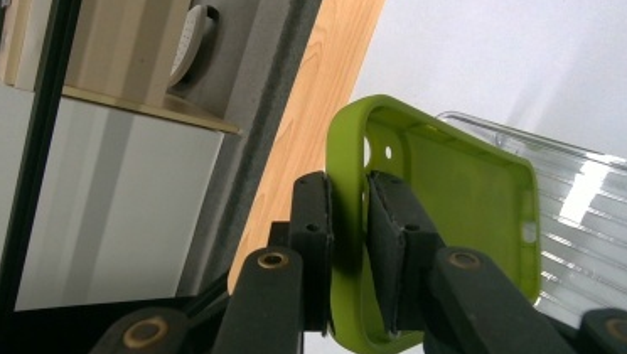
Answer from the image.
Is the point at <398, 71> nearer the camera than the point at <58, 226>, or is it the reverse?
The point at <398, 71>.
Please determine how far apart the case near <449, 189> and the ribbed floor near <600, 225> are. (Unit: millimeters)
95 mm.
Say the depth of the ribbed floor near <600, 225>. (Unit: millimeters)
185 mm.
